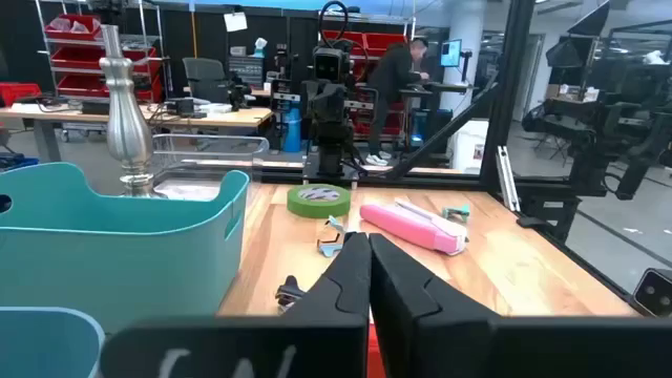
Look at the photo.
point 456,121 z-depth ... 28.6in.
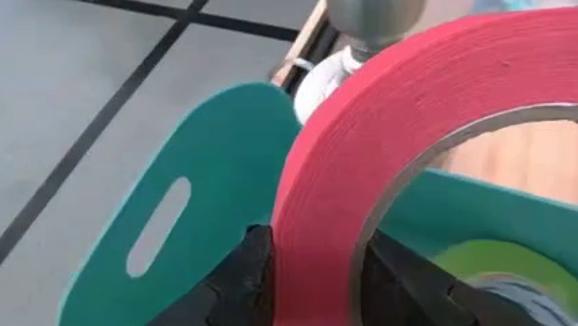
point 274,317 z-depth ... 3.8in.
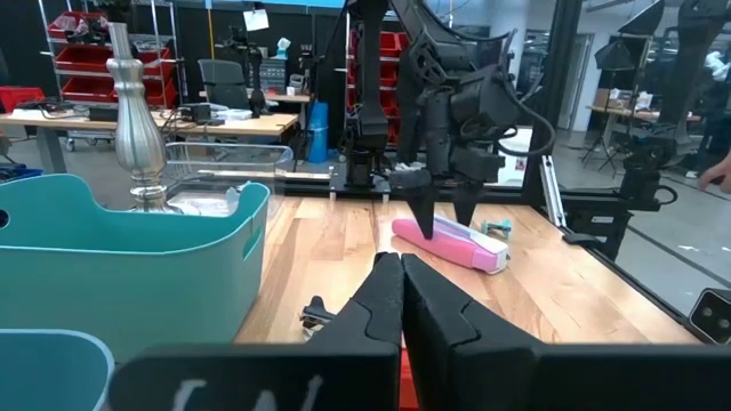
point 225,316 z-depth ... 12.5in.
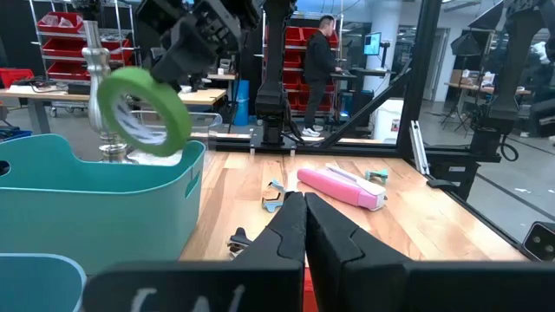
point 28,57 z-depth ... 146.8in.
